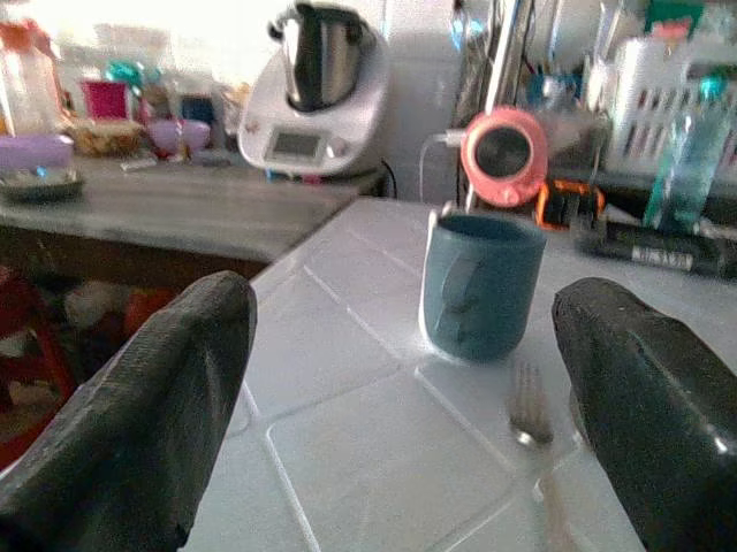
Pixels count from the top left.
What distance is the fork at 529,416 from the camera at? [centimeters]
27.0 centimeters.
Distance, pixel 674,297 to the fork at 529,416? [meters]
0.306 meters.
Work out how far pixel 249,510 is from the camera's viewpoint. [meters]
0.199 meters.
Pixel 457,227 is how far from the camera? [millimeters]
339 millimeters.
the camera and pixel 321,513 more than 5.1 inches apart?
Yes.
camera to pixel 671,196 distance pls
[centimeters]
67.9 centimeters.
